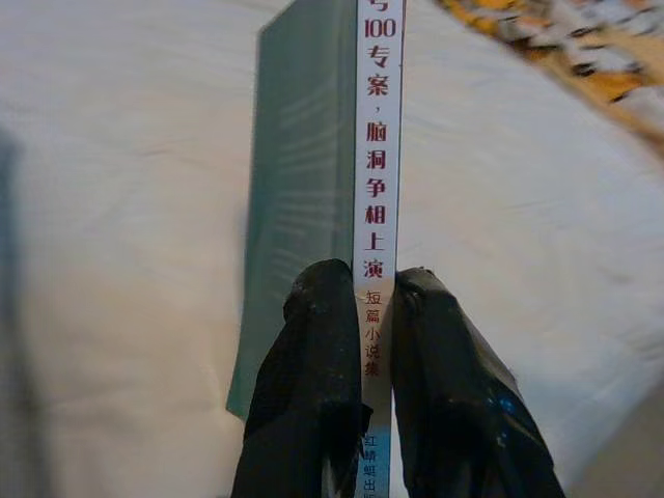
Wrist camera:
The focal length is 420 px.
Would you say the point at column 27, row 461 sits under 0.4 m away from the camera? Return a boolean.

True

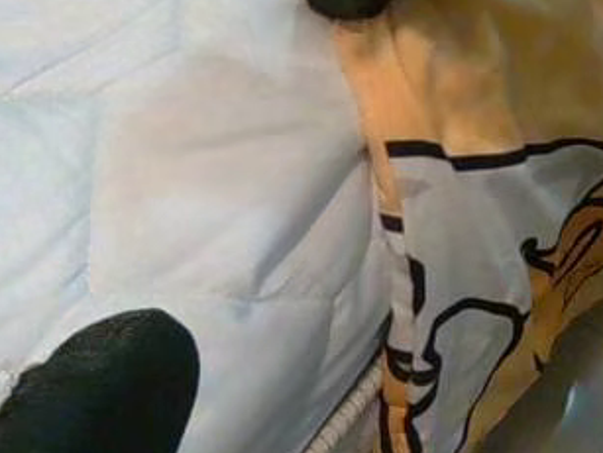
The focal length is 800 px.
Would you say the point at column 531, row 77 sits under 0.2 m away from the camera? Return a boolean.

False

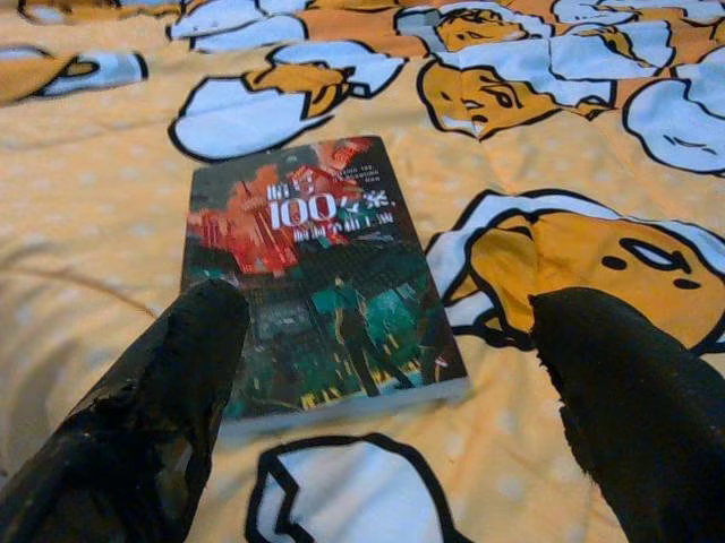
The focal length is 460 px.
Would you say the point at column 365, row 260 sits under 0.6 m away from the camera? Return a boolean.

True

